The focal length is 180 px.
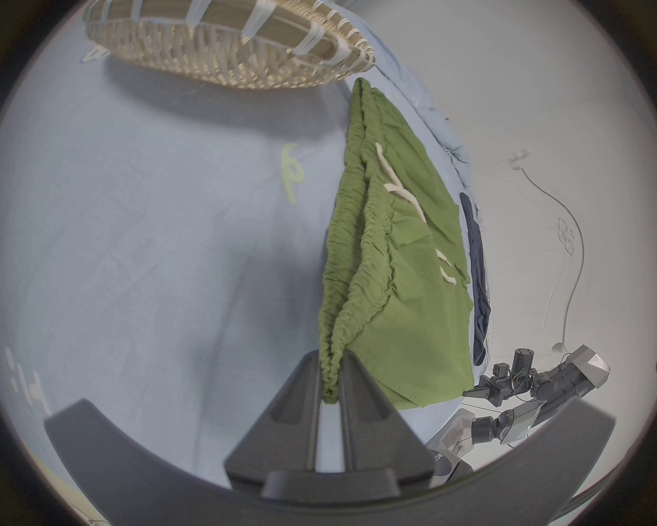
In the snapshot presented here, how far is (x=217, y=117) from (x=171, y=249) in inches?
3.66

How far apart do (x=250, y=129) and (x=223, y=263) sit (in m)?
0.096

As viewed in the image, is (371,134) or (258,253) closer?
(258,253)

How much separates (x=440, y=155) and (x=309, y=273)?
73.8 centimetres

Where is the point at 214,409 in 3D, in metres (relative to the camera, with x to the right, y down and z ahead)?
(-0.059, 0.076, 0.065)

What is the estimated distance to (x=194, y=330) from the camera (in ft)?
0.228

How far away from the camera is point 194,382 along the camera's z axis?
6.3cm

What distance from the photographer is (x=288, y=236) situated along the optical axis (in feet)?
0.365

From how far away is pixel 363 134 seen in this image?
0.504 ft

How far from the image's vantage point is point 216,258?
8.2cm

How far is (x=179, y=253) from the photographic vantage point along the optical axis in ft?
0.231

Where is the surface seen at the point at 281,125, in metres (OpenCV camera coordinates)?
(-0.038, -0.109, 0.118)

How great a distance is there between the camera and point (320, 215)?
0.427ft

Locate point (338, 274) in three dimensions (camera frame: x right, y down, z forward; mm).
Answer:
(5, 7, 105)

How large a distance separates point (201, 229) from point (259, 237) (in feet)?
0.107

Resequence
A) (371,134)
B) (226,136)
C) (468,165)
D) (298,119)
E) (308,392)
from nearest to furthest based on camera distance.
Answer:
1. (308,392)
2. (226,136)
3. (298,119)
4. (371,134)
5. (468,165)

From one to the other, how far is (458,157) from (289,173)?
1.017 meters

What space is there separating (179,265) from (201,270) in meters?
0.011

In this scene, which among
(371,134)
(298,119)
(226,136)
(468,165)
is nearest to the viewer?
(226,136)

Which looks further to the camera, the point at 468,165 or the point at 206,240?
the point at 468,165

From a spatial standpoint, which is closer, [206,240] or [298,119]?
[206,240]

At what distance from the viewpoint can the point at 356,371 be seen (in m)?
0.073

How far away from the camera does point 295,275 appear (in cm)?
11.0
